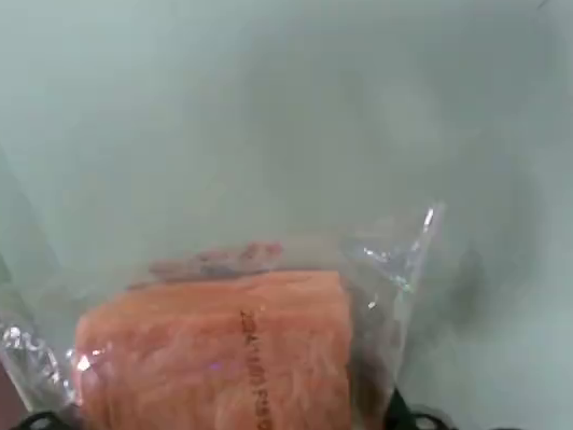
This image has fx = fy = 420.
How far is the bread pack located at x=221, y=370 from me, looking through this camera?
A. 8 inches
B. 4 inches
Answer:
B. 4 inches
